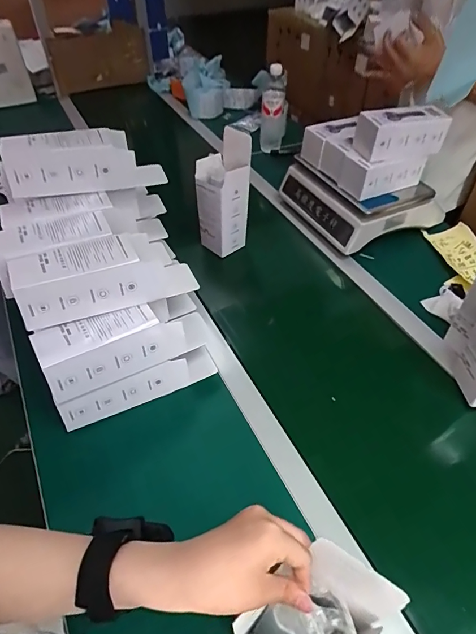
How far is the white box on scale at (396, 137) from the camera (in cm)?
80.3
